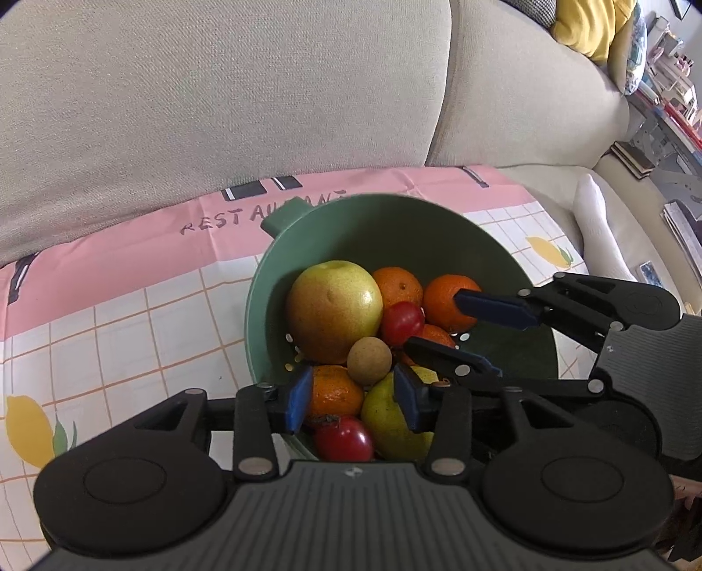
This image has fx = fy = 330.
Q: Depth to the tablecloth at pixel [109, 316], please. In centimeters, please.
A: about 19.8 cm
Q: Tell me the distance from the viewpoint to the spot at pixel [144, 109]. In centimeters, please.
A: about 21.5 cm
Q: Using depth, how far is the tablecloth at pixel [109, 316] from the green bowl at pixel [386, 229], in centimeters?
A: about 22.1 cm
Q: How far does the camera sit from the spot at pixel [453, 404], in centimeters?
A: about 8.8 cm
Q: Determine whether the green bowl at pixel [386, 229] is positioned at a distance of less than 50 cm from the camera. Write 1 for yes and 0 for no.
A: 1
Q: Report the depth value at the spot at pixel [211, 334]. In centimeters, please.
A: about 21.3 cm
